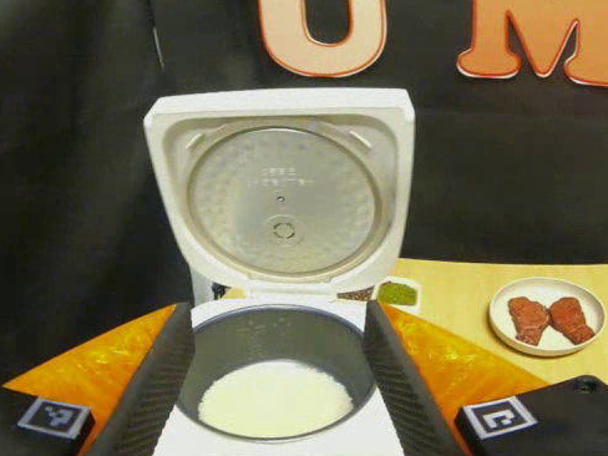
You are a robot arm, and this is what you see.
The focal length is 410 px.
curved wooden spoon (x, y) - Not in the image
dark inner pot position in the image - 275,400
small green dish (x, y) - 398,293
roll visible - No
